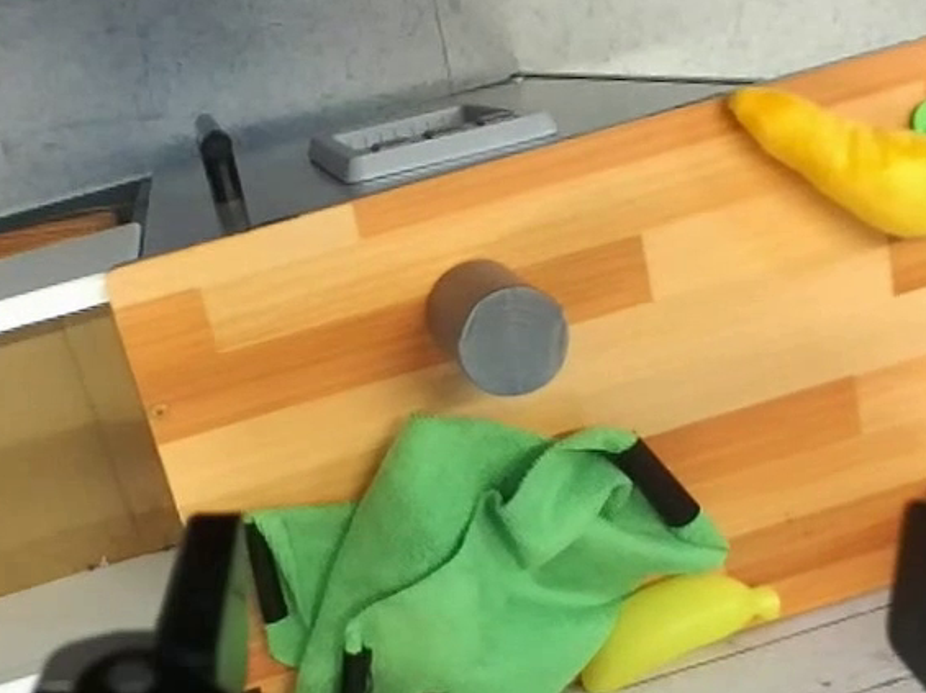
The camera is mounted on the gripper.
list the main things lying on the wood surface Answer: grey cylinder, green cloth, yellow banana-shaped objects
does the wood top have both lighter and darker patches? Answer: yes, it does
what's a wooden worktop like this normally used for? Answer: It gives you a flat surface to put things on and work at.
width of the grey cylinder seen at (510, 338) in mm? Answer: 43
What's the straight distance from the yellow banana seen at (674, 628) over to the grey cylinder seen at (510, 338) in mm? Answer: 168
